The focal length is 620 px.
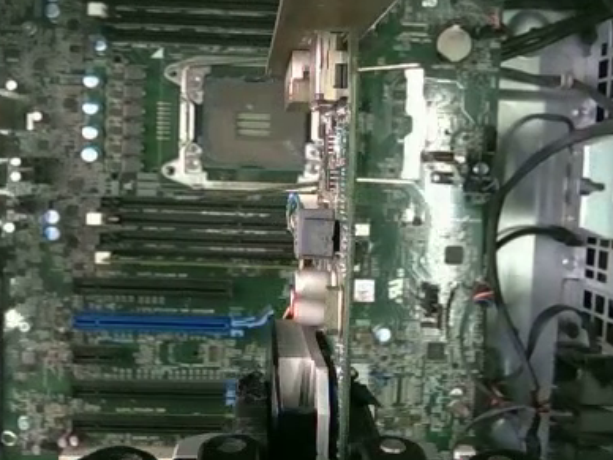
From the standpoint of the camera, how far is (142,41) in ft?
1.13

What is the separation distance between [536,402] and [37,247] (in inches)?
11.75

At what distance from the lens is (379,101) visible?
0.36 metres

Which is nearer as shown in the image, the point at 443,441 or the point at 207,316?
the point at 207,316

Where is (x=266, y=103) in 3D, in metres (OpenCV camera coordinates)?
(-0.023, -0.072, 0.353)

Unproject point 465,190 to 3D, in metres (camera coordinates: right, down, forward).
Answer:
(0.093, -0.023, 0.370)

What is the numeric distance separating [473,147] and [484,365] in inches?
5.23

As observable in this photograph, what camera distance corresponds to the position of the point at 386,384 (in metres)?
0.38

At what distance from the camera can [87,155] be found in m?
0.34

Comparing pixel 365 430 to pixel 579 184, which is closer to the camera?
pixel 365 430

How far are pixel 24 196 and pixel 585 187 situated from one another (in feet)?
0.96

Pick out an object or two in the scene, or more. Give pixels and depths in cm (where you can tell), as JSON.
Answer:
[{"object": "gpu", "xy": [324, 195]}, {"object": "CPU socket", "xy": [237, 124], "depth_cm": 35.3}]

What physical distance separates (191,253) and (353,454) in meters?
0.26

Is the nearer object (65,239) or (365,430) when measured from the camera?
(365,430)

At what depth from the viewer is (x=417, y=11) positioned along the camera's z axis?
0.36 meters

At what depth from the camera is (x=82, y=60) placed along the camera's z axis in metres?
0.34

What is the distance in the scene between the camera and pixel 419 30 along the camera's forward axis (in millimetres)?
359

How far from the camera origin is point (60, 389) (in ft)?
1.18
